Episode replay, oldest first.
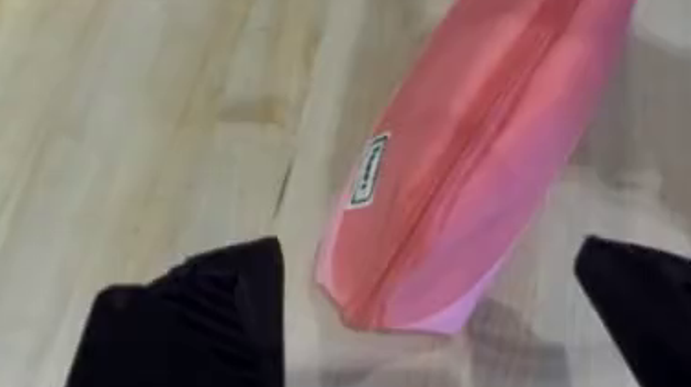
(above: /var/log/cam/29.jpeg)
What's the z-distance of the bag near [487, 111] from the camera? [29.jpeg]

Around 28.3 centimeters.

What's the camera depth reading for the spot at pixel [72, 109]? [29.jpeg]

Around 36.8 centimeters.

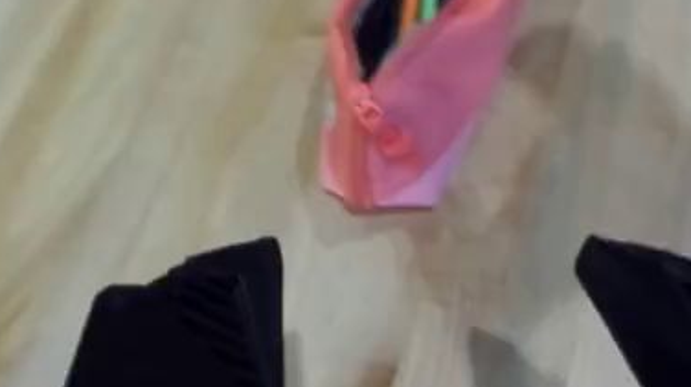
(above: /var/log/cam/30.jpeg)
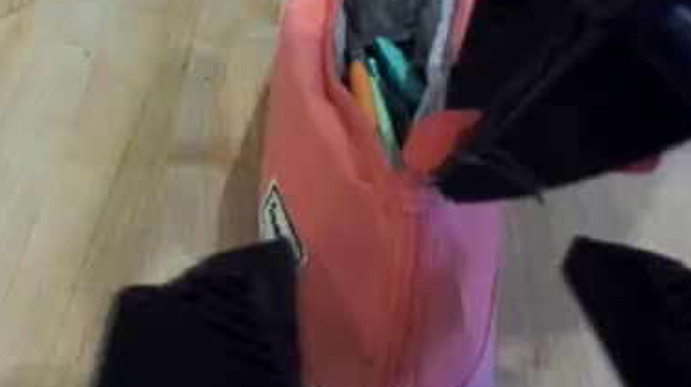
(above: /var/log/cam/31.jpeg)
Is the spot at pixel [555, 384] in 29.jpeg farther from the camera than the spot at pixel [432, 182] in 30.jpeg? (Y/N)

N.

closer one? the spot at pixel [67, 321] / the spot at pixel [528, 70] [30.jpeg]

The spot at pixel [67, 321].

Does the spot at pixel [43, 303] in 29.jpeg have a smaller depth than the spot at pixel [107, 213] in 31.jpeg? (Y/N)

N.

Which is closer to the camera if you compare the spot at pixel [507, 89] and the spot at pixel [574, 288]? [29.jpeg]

The spot at pixel [507, 89].

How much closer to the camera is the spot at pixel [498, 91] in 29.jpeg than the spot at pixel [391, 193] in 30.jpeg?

11.6 centimeters.

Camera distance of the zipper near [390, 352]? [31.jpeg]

Around 19.4 centimeters.

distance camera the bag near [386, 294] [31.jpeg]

Around 18.9 centimeters.

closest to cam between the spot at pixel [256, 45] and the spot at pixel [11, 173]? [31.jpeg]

The spot at pixel [11, 173].

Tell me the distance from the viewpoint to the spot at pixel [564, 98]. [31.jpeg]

Around 12.1 centimeters.

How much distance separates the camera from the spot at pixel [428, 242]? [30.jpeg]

Around 42.5 centimeters.

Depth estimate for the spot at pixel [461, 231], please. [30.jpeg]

Around 42.7 centimeters.

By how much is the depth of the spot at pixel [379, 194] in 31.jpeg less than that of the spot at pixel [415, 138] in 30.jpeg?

20.4 centimeters.

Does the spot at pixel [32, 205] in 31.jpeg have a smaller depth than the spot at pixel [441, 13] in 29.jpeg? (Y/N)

Y.

